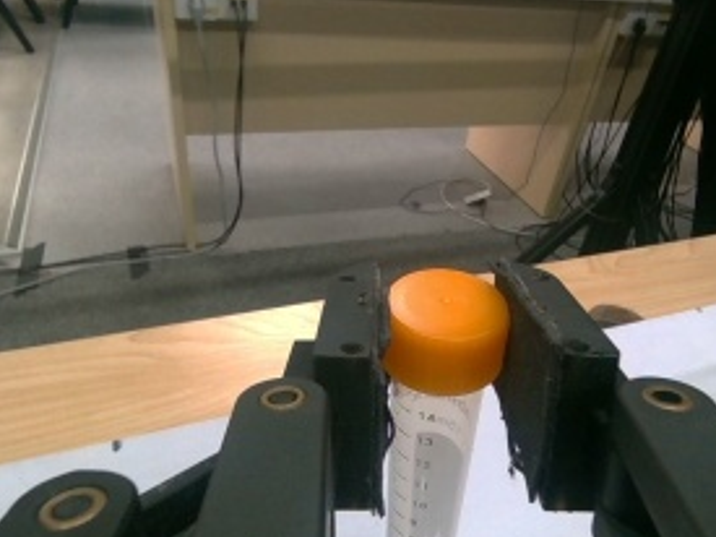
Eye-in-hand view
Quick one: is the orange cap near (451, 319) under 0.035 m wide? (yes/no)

Yes.

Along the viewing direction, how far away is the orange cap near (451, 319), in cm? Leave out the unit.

9

